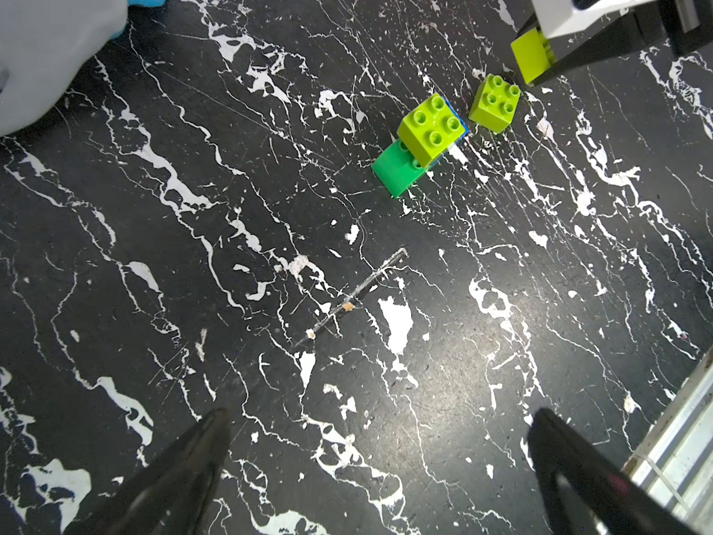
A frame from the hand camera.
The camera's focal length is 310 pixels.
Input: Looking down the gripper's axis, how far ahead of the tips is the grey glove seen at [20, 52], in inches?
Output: 6.4 in
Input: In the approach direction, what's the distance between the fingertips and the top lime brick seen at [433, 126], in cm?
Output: 15.4 cm
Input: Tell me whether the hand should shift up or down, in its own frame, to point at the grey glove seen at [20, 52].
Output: up
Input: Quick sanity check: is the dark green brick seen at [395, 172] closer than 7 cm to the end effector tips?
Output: no
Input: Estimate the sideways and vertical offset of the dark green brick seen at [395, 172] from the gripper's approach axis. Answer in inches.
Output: 0.4 in to the right, then 1.3 in up
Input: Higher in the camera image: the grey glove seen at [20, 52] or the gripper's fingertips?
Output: the grey glove seen at [20, 52]
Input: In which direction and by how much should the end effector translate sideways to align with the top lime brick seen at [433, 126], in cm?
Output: 3.4 cm to the right
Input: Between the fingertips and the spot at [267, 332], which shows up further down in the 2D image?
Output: the fingertips
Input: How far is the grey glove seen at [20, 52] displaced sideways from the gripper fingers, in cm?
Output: 22.6 cm to the left
